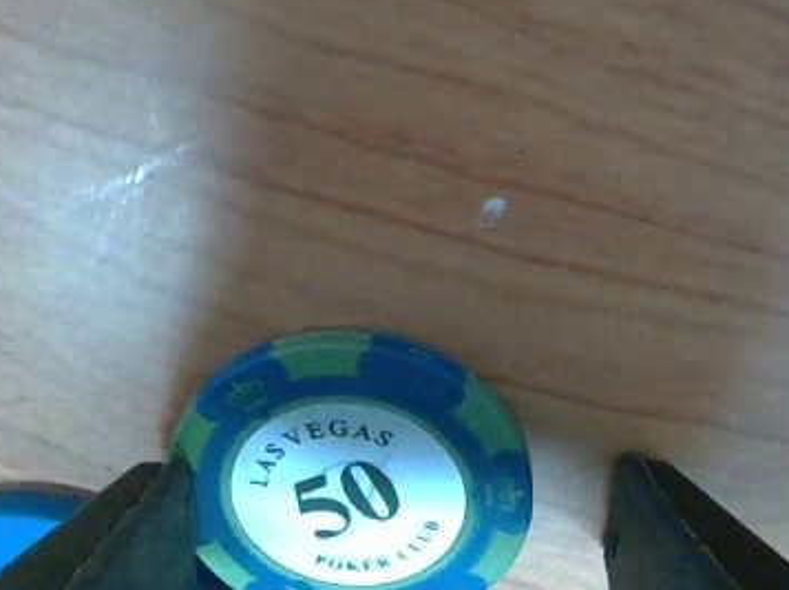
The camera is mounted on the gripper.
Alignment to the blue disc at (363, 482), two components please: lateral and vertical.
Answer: left 0.2 inches, then up 0.2 inches
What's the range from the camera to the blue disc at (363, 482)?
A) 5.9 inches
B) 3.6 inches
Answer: B
